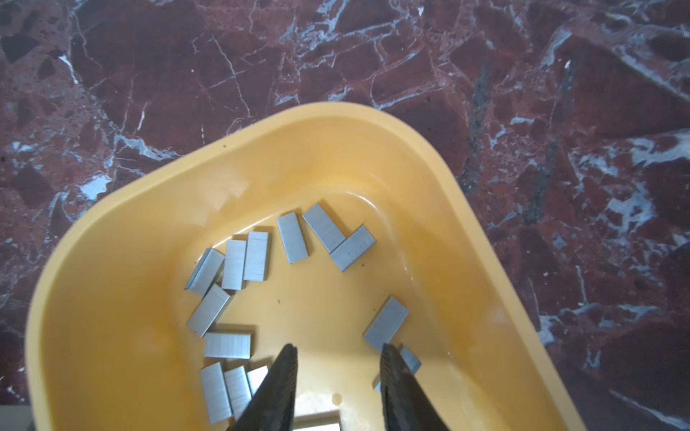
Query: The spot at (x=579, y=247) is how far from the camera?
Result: About 144 mm.
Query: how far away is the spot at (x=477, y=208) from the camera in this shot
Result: About 150 mm.
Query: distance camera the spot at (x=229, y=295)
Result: About 143 mm.
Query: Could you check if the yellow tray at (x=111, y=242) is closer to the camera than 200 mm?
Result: Yep.
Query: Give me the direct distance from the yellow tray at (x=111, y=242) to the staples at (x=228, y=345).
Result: About 76 mm.
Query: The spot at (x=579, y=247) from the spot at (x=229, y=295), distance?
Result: About 209 mm.
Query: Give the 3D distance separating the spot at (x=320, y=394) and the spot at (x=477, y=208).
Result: About 138 mm.
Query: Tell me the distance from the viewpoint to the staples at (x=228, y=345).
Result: About 138 mm.
